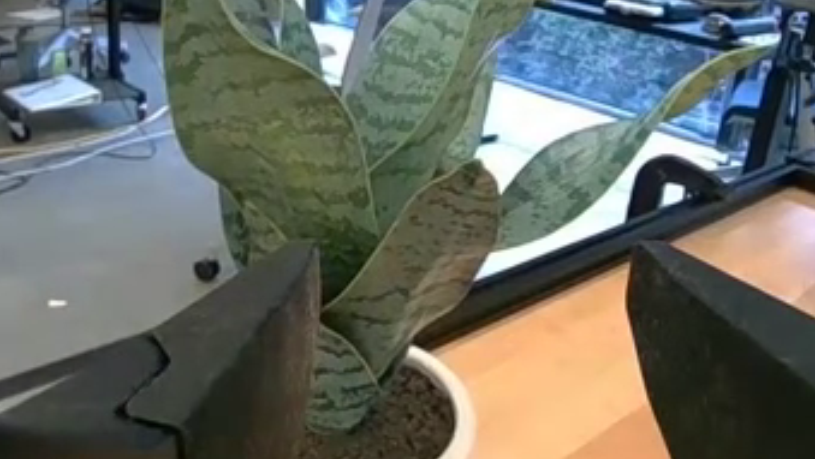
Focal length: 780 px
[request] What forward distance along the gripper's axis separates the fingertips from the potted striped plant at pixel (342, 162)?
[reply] approx. 90 millimeters
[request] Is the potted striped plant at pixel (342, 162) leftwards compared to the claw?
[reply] yep
